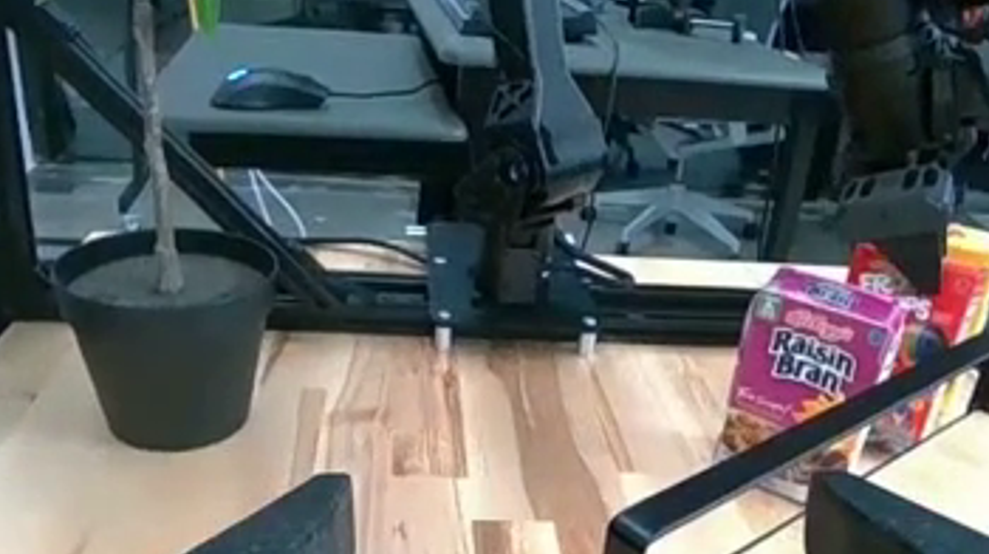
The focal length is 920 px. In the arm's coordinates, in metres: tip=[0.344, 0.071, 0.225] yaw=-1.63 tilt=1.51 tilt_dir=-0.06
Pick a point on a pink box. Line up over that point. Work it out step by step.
Pink box: at (820, 326)
Spot straight below the gripper: below the picture
Error right in the picture ≈ 0.164 m
Error up in the picture ≈ 0.361 m
Picture right, in the arm's axes = (cos(yaw), sin(yaw)) = (cos(-1.63), sin(-1.63)) = (-0.059, -0.998)
Picture up, in the arm's axes = (-sin(yaw), cos(yaw)) = (0.998, -0.059)
Move = error right × picture right + error up × picture up = 0.164 × (-0.059, -0.998) + 0.361 × (0.998, -0.059) = (0.351, -0.185) m
Target = tip + move = (0.344, 0.071) + (0.351, -0.185) = (0.695, -0.114) m
Distance to move = √(0.351² + (-0.185)²) = 0.397 m
Lined up before moving (within 0.02 m)? 0.397 ≥ 0.02, so no
